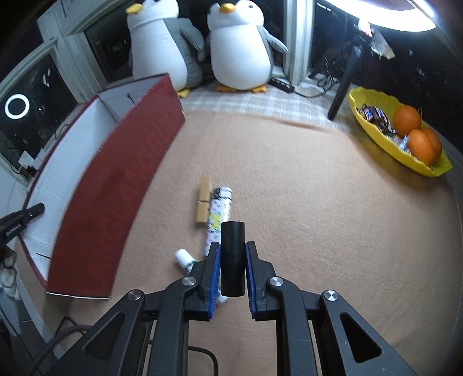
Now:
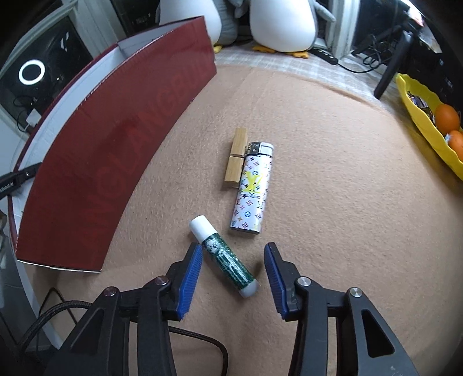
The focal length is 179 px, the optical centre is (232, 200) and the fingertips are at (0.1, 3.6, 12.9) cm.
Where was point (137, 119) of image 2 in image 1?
[125, 177]
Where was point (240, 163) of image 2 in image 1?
[206, 207]
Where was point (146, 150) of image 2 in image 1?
[135, 201]
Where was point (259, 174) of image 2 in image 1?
[221, 213]
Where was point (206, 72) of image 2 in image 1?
[176, 124]
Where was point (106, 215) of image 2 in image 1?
[110, 253]
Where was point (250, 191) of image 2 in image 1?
[215, 227]
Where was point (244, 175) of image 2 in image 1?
[210, 216]
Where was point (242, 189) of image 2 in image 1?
[210, 227]
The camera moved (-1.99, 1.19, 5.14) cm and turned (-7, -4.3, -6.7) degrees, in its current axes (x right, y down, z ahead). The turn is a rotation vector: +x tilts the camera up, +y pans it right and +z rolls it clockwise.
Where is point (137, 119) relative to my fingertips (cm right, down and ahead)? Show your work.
Same point in image 1: (125, 177)
Lens distortion: too large to triangulate
Estimated depth ≈ 13.5 cm
Right of the camera ≈ -8.7 cm
Down from the camera ≈ -7.5 cm
From the fingertips = (right, down, depth) - fingertips = (-8.7, -7.5, 13.5) - (0.1, 3.6, 12.9) = (-8.8, -11.1, 0.6) cm
Between the fingers? no
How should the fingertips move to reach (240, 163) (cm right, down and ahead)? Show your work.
Same point in image 1: (206, 207)
Lens distortion: small
With the camera's turn undone = (206, 207) rotated by (7, 4.3, 6.7) degrees = (220, 183)
Parallax in x = 220 - 240 = -20 px
Pixels from centre = 220 - 232 = -12 px
Depth = (focal length × move right - pixels from centre × move ahead) / parallax = (179 × (-1.99) - (-12) × 5.14) / (-20) = (-356.21 - (-61.68)) / (-20) = -294.53 / (-20) = 14.7 cm
Right of the camera = (x - centre x) × depth / focal length = (240 - 232) × 14.7 / 179 = 0.7 cm
Down from the camera = (y - centre y) × depth / focal length = (163 - 200) × 14.7 / 179 = -3.0 cm
From the fingertips = (right, down, depth) - fingertips = (0.7, -3.0, 14.7) - (0.1, 3.6, 12.9) = (0.6, -6.6, 1.8) cm
Between the fingers? no
